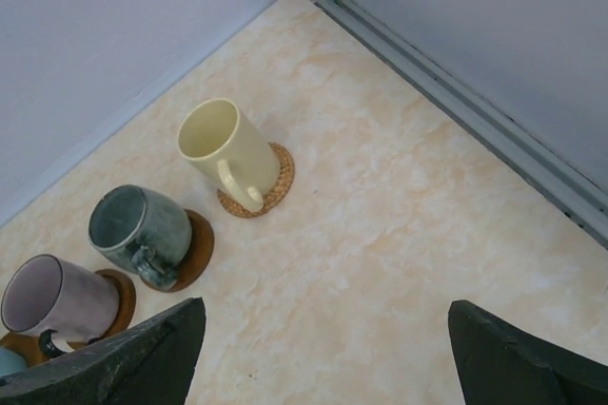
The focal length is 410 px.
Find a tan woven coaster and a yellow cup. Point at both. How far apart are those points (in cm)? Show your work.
Tan woven coaster: at (275, 195), depth ≈ 49.5 cm
Yellow cup: at (242, 157), depth ≈ 43.8 cm
Gap in the image plane ≈ 4.2 cm
Depth gap = 49.5 − 43.8 = 5.7 cm
Total distance = √(gap in the image plane² + depth gap²) = √(4.2² + 5.7²) = 7.1 cm
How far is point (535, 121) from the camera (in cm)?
40.5
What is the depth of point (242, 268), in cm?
48.0
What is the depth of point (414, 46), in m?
0.511
